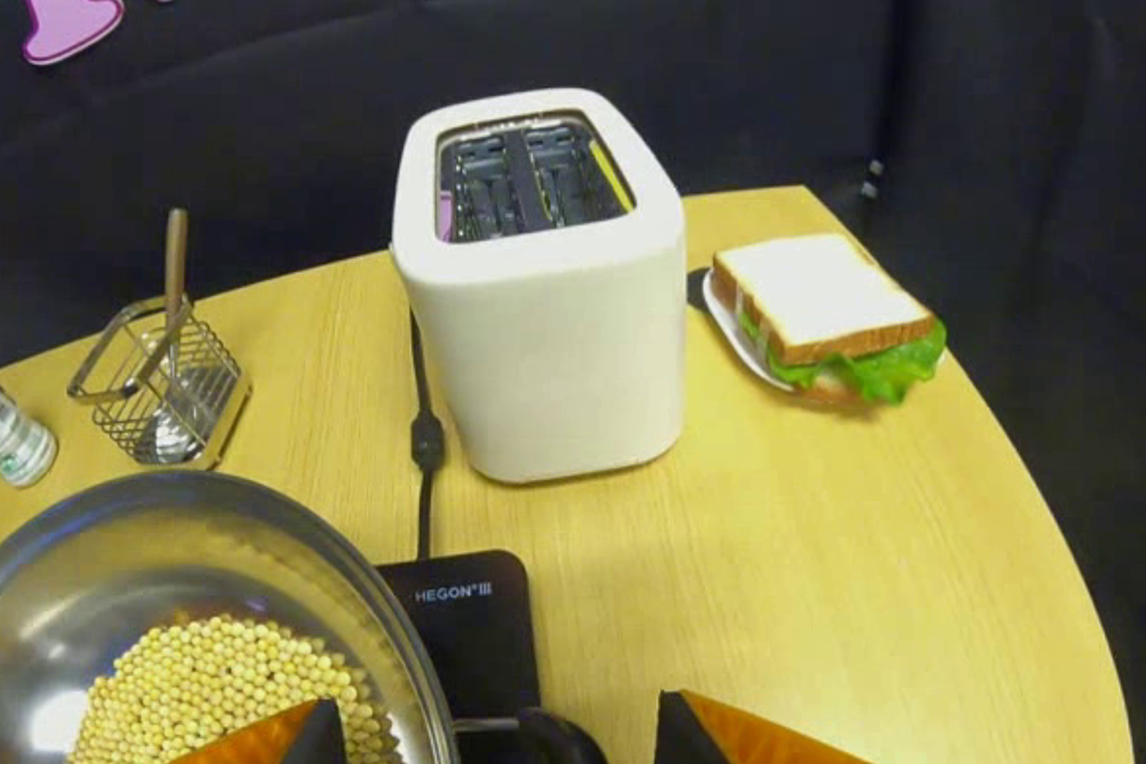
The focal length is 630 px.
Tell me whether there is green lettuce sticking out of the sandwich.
Yes, green lettuce is sticking out of the sandwich.

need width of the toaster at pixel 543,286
My estimate is 10.9 centimeters.

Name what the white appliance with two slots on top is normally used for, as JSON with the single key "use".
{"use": "toasting slices of bread"}

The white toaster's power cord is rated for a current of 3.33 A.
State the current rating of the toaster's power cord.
3.33 A

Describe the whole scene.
A light wooden table with a curved edge stands against a dark backdrop. On it are a white toaster, a sandwich on a small plate, a small wire basket holding a utensil, and a clear-lidded pan of round yellowish beans or balls beside a black device. Two orange and black gripper tips show at the bottom edge.

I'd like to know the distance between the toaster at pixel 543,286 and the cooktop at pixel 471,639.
16.0 centimeters

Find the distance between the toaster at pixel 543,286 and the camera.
I'd say 22.8 centimeters.

